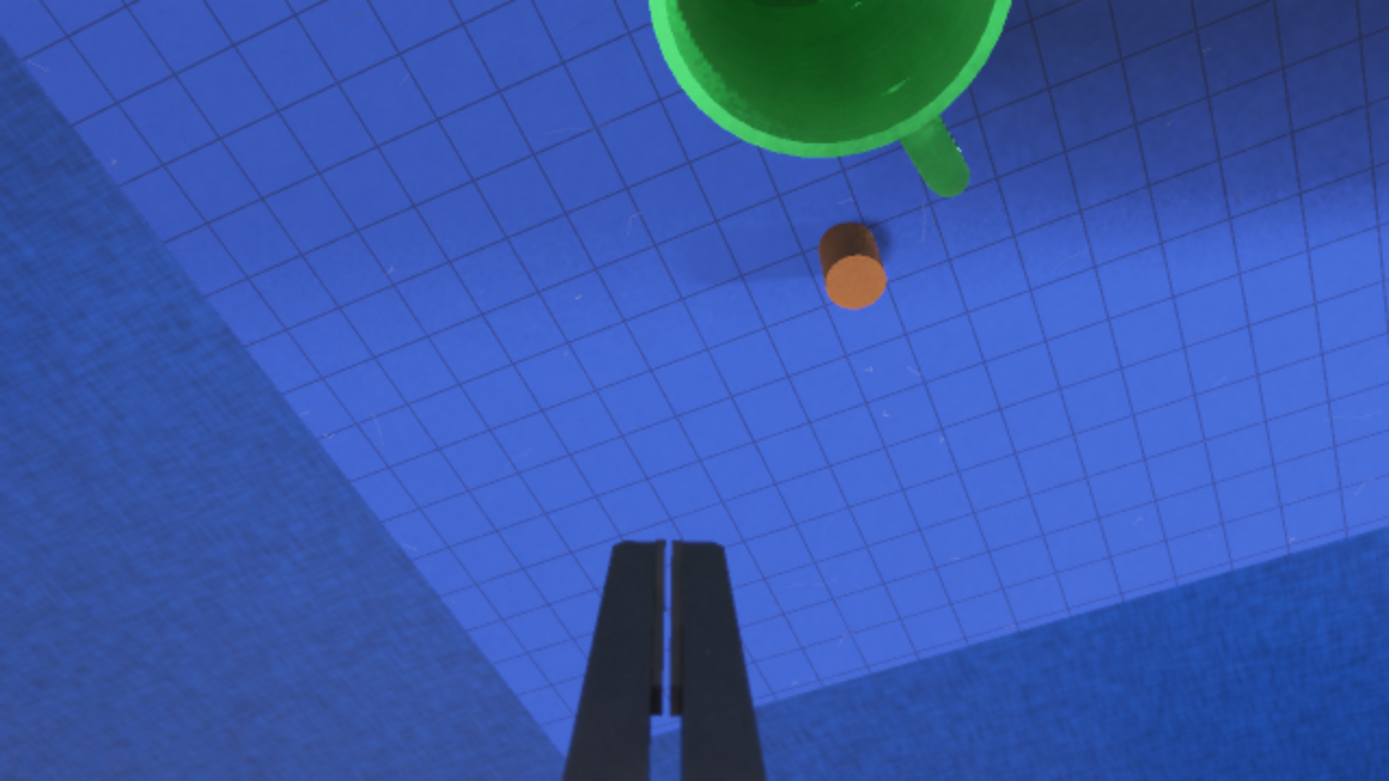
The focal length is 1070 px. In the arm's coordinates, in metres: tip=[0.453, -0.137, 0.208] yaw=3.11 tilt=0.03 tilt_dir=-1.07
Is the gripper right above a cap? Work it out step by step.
Cap: at (851, 265)
Going straight down, the gripper lands at: (686, 86)
Offset right in the picture ≈ 0.052 m
Offset up in the picture ≈ -0.046 m
Picture right, in the arm's axes = (cos(yaw), sin(yaw)) = (cos(3.11), sin(3.11)) = (-1.000, 0.032)
Picture up, in the arm's axes = (-sin(yaw), cos(yaw)) = (-0.032, -1.000)
Move = offset right × picture right + offset up × picture up = 0.052 × (-1.000, 0.032) + (-0.046) × (-0.032, -1.000) = (-0.051, 0.048) m
New position = tip + move = (0.453, -0.137) + (-0.051, 0.048) = (0.402, -0.089) m
Length of the move = √((-0.051)² + 0.048²) = 0.070 m
Lined up (within 0.02 m)? 0.070 ≥ 0.02, so no
